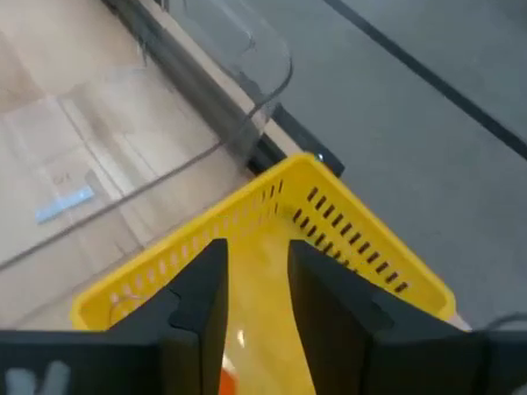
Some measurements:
Looking at the gripper, is the yellow basket seen at (x=337, y=227) off to its left or its right?
(A) right
(B) left
A
Still short of the yellow basket seen at (x=337, y=227) after the jaws advance 0.2 meters straight ahead?
(A) Yes
(B) No
B
